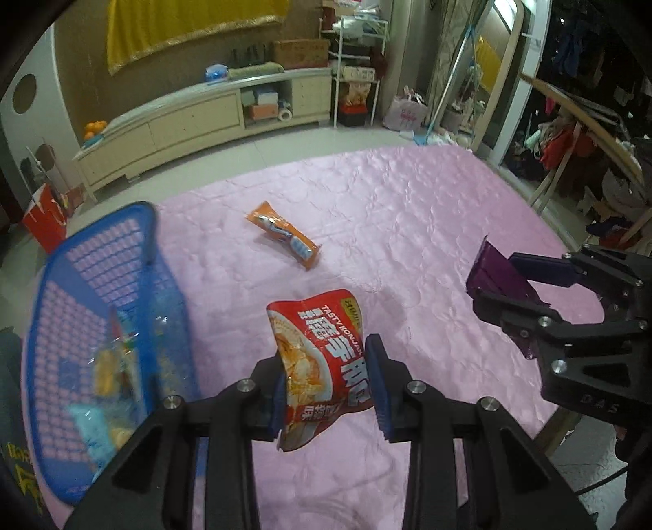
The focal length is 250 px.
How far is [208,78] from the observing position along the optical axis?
967 millimetres

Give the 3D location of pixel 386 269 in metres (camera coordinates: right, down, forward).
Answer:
(0.071, -0.005, 0.304)

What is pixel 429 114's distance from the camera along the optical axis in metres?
1.468

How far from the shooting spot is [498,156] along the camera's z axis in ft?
4.420

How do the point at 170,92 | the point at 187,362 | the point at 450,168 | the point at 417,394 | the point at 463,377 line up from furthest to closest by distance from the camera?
the point at 170,92, the point at 450,168, the point at 463,377, the point at 187,362, the point at 417,394

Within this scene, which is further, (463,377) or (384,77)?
(384,77)

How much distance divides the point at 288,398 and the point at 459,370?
0.734 ft

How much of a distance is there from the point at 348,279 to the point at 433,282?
0.360 ft

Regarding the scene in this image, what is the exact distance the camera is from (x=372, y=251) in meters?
0.319

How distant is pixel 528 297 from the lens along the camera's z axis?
11.8cm

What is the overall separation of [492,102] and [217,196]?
5.857 ft

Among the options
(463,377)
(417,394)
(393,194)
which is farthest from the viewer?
(393,194)

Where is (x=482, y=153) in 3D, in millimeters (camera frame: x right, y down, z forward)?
(1126, -886, 1431)

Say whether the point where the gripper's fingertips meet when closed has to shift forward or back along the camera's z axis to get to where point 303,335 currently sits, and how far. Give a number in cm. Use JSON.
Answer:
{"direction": "back", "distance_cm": 3.3}

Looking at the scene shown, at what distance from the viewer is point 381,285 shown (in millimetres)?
291

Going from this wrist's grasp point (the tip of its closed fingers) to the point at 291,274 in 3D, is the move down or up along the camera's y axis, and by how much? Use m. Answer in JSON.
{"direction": "up", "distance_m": 0.034}

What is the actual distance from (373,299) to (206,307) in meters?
0.193

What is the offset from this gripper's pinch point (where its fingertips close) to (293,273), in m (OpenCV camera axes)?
(-0.043, -0.034, 0.164)

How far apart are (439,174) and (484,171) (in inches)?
6.18

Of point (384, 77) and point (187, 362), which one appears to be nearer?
point (187, 362)

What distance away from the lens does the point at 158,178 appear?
3.686 feet

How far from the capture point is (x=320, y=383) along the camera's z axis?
0.292 feet

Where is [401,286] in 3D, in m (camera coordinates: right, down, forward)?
(0.086, 0.016, 0.291)

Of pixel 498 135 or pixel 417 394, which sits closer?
pixel 417 394

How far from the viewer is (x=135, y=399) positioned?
156 mm

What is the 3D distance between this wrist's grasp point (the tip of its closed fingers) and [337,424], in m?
0.126

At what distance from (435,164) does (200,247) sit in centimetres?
47.7
